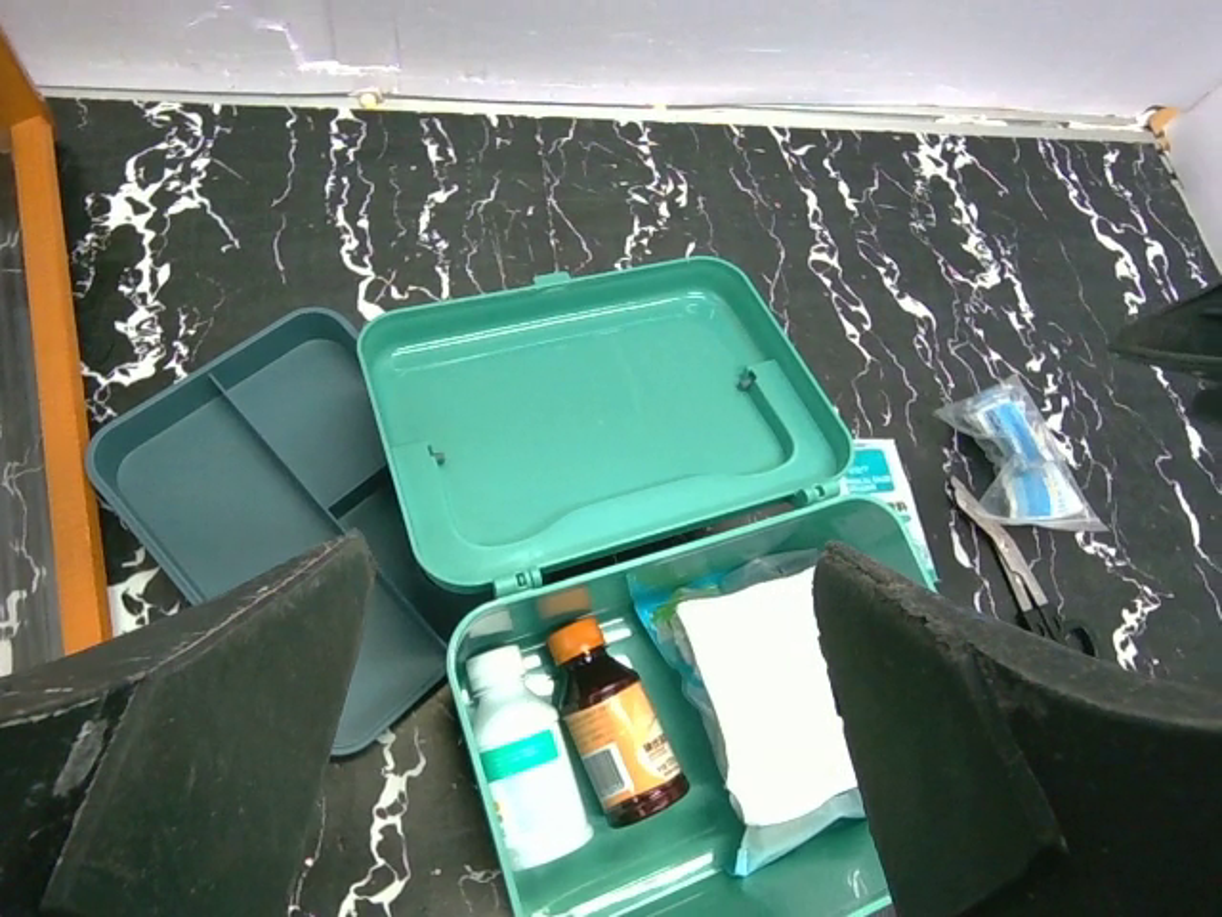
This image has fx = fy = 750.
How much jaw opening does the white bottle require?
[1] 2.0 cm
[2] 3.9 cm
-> 2
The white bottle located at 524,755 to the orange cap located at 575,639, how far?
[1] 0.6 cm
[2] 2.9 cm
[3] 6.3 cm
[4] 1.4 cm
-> 3
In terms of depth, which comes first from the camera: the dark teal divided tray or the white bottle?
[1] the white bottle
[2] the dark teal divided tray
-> 1
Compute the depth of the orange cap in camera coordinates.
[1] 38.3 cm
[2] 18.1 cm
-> 1
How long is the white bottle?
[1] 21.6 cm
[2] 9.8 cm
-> 2
